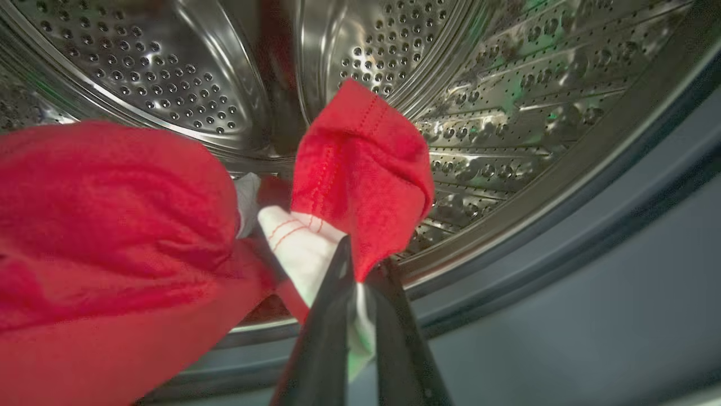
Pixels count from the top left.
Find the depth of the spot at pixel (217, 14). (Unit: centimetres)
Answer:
26.2 centimeters, roughly.
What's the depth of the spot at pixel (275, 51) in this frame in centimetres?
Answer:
I'd say 29.3 centimeters.
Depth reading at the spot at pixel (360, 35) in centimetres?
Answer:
The depth is 29.9 centimeters.
